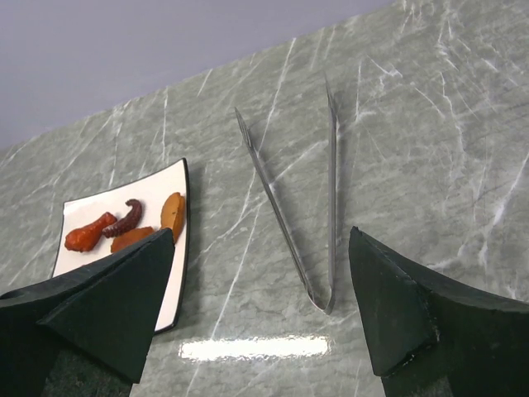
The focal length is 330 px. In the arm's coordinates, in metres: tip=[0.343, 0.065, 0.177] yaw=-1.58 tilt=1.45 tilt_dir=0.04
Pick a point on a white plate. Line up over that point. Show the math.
White plate: pixel (153, 189)
Going straight down, the gripper lands at: (344, 314)
Gap right in the image ≈ -0.231 m
Gap up in the image ≈ 0.175 m
Image right, in the arm's axes = (cos(yaw), sin(yaw)) = (cos(-1.58), sin(-1.58)) = (-0.009, -1.000)
Image up, in the arm's axes = (-sin(yaw), cos(yaw)) = (1.000, -0.009)
Move = gap right × image right + gap up × image up = -0.231 × (-0.009, -1.000) + 0.175 × (1.000, -0.009) = (0.177, 0.229) m
New position = tip + move = (0.343, 0.065) + (0.177, 0.229) = (0.520, 0.294) m
Length of the move = √(0.177² + 0.229²) = 0.289 m
Lined up to begin with (within 0.02 m)? 0.289 ≥ 0.02, so no
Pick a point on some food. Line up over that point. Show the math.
Food: pixel (81, 240)
Going straight down, the gripper lands at: (344, 314)
Gap right in the image ≈ -0.320 m
Gap up in the image ≈ 0.111 m
Image right, in the arm's axes = (cos(yaw), sin(yaw)) = (cos(-1.58), sin(-1.58)) = (-0.009, -1.000)
Image up, in the arm's axes = (-sin(yaw), cos(yaw)) = (1.000, -0.009)
Move = gap right × image right + gap up × image up = -0.320 × (-0.009, -1.000) + 0.111 × (1.000, -0.009) = (0.114, 0.319) m
New position = tip + move = (0.343, 0.065) + (0.114, 0.319) = (0.457, 0.384) m
Length of the move = √(0.114² + 0.319²) = 0.339 m
Lined up to begin with (within 0.02 m)? 0.339 ≥ 0.02, so no
